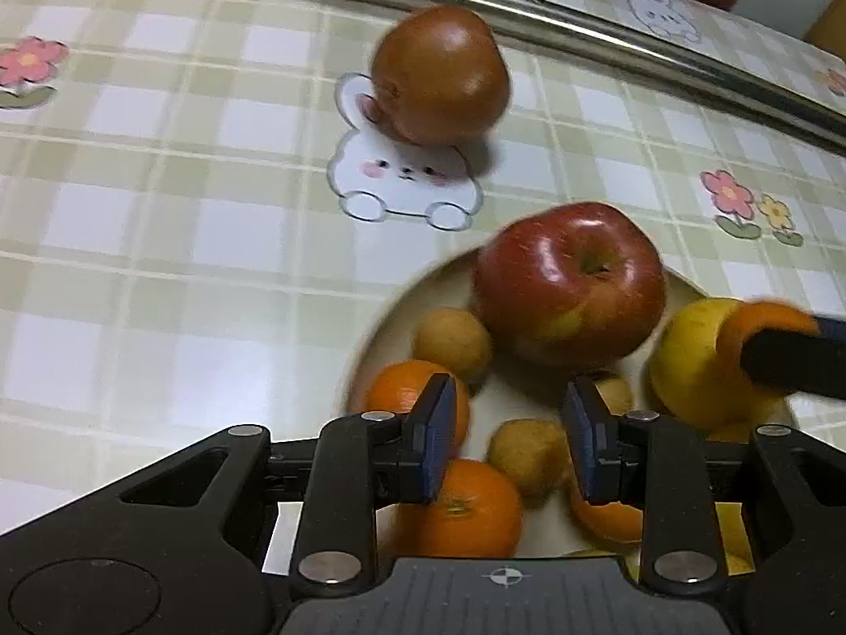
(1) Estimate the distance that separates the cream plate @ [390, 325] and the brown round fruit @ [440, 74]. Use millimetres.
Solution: 114
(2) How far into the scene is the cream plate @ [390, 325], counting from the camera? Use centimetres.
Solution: 20.1
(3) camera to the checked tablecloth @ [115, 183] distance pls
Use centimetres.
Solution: 21.3
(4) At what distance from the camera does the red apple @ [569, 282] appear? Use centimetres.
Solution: 19.8
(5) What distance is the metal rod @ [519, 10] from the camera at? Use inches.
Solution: 14.1
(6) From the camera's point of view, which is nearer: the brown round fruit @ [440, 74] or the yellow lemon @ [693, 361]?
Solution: yellow lemon
